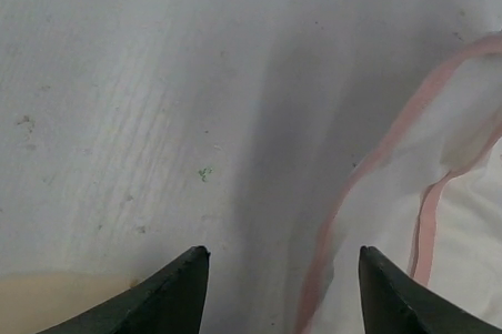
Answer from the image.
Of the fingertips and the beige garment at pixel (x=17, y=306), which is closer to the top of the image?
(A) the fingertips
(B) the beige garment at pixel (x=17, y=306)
A
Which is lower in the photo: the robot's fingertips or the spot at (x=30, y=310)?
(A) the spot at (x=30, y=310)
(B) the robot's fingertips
A
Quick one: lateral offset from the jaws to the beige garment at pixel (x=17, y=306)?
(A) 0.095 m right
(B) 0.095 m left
B
